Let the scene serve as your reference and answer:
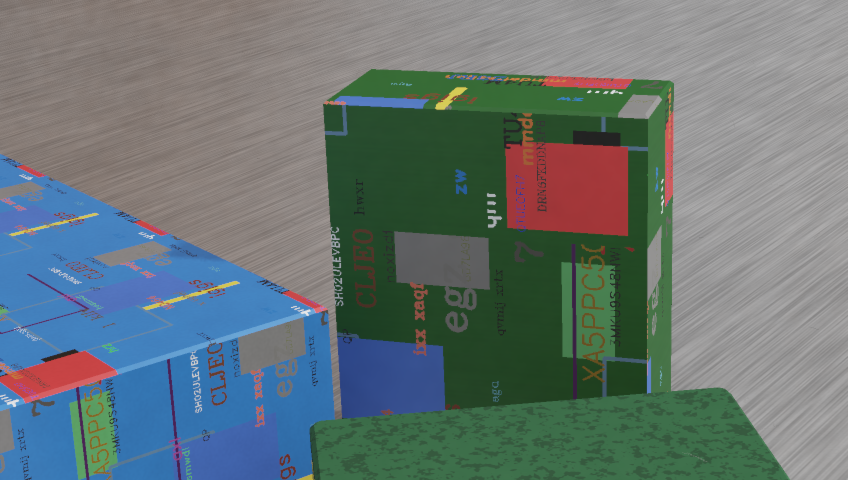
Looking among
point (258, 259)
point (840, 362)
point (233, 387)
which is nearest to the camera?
point (233, 387)

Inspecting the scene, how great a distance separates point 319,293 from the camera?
526mm

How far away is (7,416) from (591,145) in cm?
13.4

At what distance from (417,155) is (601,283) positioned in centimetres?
5.0

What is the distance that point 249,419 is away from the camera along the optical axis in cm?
36.5

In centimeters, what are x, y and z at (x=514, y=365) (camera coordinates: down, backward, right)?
(2.9, -39.0, 2.1)

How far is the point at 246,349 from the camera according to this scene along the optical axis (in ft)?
1.180

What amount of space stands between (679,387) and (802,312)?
2.57 inches

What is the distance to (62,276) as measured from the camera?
0.395 metres

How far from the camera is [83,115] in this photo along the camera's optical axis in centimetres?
74.2

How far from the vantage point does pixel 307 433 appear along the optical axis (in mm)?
375

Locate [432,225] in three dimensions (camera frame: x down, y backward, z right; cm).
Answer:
(-0.3, -38.5, 0.2)

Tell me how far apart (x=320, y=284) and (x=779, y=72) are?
0.315m

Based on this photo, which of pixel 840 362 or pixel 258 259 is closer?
pixel 840 362

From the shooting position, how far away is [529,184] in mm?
374

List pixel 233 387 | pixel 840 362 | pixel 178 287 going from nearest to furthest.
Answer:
pixel 233 387
pixel 178 287
pixel 840 362

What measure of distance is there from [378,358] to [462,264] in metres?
0.033

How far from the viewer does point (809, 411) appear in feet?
1.421

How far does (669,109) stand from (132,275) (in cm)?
12.9

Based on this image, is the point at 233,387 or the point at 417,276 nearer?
the point at 233,387

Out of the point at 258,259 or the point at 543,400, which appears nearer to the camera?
the point at 543,400

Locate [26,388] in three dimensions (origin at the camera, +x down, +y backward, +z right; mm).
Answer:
(29, -335, -78)

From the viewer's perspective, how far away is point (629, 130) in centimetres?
36.3
